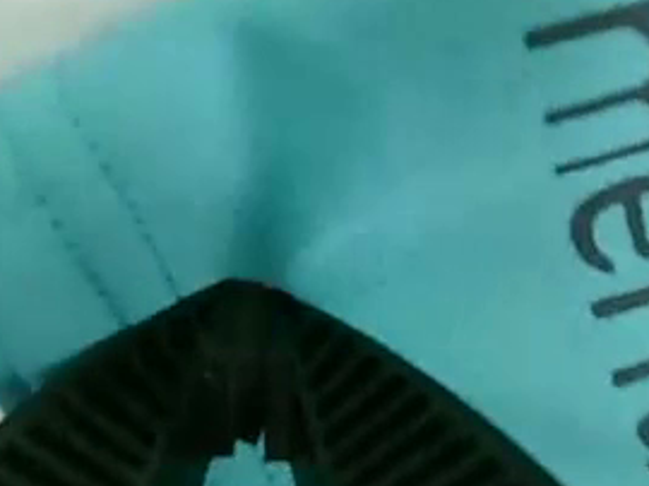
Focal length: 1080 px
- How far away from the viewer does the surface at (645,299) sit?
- 5.3 inches
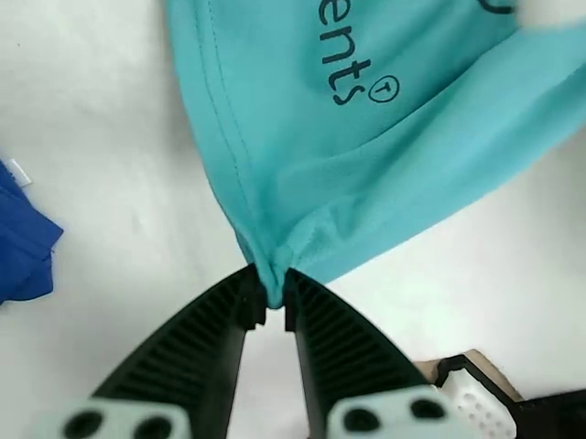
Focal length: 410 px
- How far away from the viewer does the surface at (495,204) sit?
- 8.3 inches
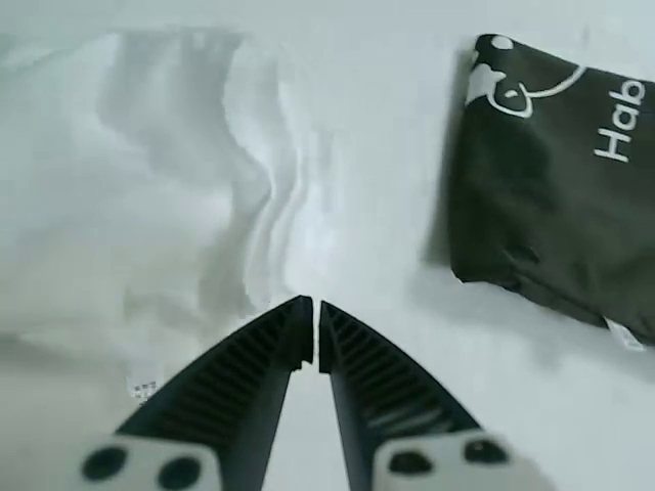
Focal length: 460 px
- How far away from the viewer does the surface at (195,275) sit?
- 8.3 inches
